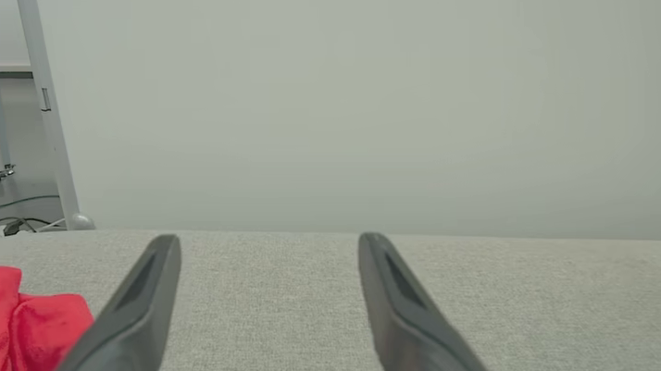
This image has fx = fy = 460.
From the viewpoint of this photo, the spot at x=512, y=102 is 0.67 m away.
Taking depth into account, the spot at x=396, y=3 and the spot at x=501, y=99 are 0.19 m apart.
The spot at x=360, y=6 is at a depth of 0.60 m.
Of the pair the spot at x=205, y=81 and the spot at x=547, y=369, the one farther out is the spot at x=205, y=81.
